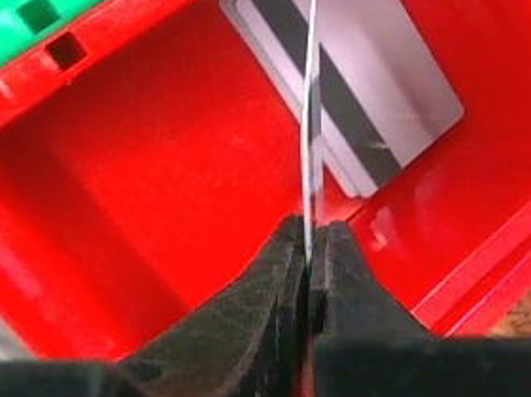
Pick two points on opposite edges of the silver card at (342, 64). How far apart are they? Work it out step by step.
True size ≈ 5.7 cm
Edges: (286, 102), (410, 20)
Size in the image = √((410 - 286)² + (102 - 20)²) = 149 px
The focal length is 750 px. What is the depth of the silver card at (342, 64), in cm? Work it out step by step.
Distance = focal length · true size / size in the image = 750 · 5.7 / 149 = 28.7 cm
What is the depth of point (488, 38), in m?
0.245
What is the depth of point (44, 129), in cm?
23.3
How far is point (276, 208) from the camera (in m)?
0.266
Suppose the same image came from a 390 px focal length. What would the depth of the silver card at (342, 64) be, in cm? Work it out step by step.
Distance = focal length · true size / size in the image = 390 · 5.7 / 149 = 14.9 cm
